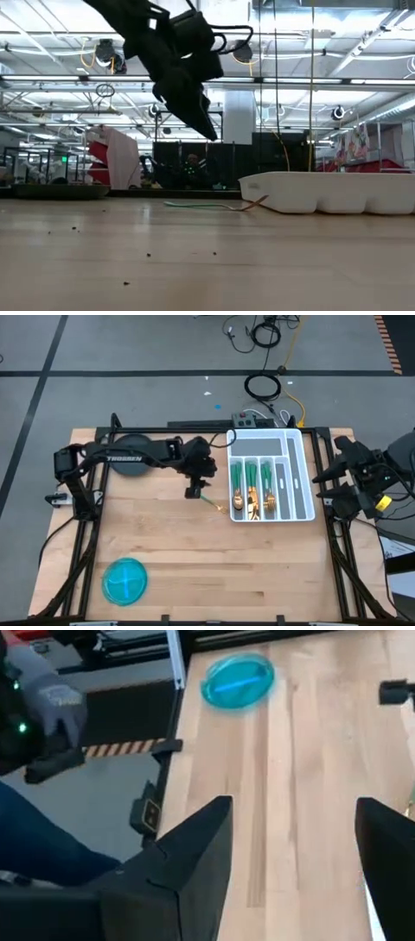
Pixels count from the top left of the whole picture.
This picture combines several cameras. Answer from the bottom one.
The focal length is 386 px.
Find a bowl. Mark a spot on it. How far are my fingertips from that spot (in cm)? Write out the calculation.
Where the fingertips would meet: at (296, 809), depth ≈ 10.9 cm
Bowl: at (238, 679), depth ≈ 81.7 cm
Forward = object depth - fingertip depth = 81.7 - 10.9 = 70.8 cm
Right of the fingertips ≈ -5.4 cm
Down from the fingertips ≈ -15.4 cm
Straight-line distance = √(forward² + right² + down²) = √(70.8² + (-5.4)² + (-15.4)²) = 72.7 cm
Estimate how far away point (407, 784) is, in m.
0.59
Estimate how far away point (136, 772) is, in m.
1.85
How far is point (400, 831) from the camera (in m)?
0.08
